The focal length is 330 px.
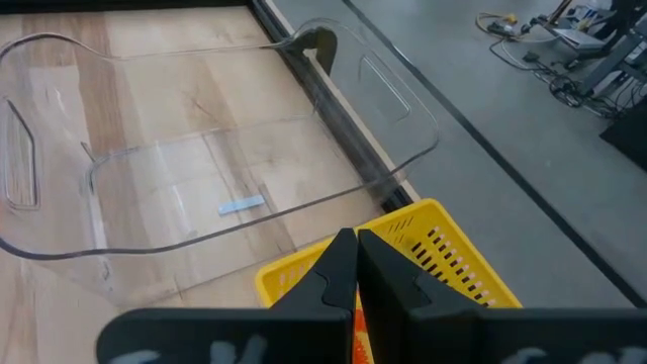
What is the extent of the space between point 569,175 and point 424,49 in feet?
3.869

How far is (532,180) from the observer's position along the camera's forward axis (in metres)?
1.657

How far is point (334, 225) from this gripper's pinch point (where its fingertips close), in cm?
18.0

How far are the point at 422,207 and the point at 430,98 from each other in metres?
1.800

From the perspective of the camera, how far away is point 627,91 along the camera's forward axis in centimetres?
224.3

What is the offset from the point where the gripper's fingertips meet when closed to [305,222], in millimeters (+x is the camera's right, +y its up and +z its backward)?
(-28, -14, -175)

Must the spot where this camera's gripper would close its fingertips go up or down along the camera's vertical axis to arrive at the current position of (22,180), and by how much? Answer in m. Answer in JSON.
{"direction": "up", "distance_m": 0.021}

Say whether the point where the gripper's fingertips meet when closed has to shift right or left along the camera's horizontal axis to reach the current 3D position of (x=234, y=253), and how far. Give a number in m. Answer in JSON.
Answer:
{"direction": "left", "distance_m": 0.082}

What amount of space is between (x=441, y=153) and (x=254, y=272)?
153.1cm

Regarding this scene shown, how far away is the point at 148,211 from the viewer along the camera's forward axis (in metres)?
0.261

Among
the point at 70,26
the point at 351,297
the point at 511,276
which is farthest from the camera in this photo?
the point at 511,276

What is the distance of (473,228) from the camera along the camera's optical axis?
138.9cm

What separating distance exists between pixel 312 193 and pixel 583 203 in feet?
6.107

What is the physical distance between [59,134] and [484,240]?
1.425 m

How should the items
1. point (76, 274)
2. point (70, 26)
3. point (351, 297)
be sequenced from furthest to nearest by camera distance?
point (70, 26) > point (76, 274) > point (351, 297)

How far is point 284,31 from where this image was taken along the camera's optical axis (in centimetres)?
43.2

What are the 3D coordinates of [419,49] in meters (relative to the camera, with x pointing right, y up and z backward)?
(0.622, 0.917, -2.210)

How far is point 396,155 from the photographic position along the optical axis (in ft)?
1.003

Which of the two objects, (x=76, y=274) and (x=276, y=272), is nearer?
(x=276, y=272)

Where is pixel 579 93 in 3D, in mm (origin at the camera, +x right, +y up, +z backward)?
(1767, 642, -2280)

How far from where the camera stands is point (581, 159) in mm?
1856

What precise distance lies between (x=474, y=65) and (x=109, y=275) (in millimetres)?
2489

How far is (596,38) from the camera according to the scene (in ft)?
8.718

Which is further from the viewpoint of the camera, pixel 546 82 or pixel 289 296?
pixel 546 82

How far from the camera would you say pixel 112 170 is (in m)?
0.276

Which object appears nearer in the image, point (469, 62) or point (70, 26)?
point (70, 26)

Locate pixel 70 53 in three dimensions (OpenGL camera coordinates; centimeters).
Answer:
(-27.3, 14.1, -34.8)
